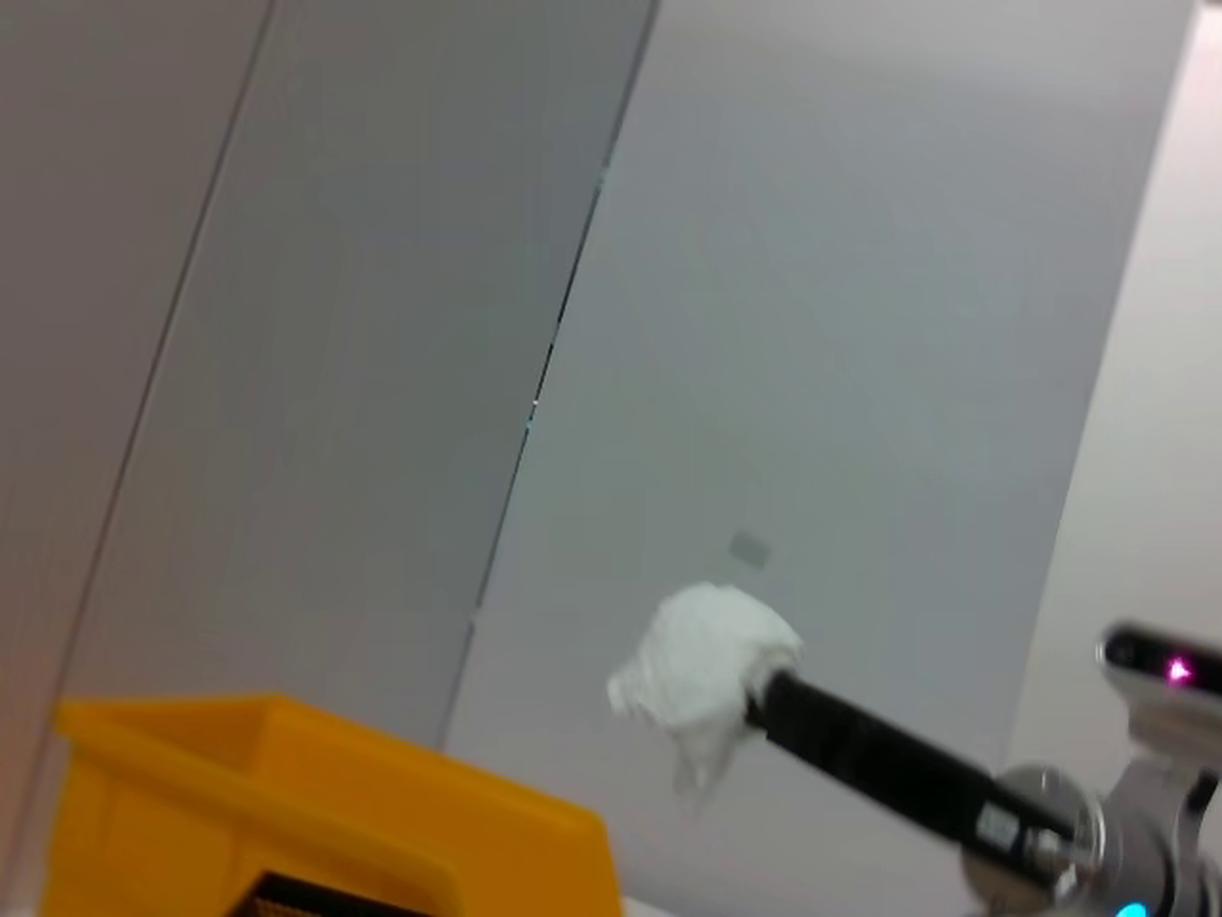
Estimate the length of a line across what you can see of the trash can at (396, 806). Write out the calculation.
Actual span ≈ 20.8 cm
Endpoints: (58, 806), (579, 806)
Span in pixels = 579 − 58 = 521 px
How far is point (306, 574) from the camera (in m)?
0.694
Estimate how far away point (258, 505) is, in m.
0.640
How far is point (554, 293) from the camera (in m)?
0.912
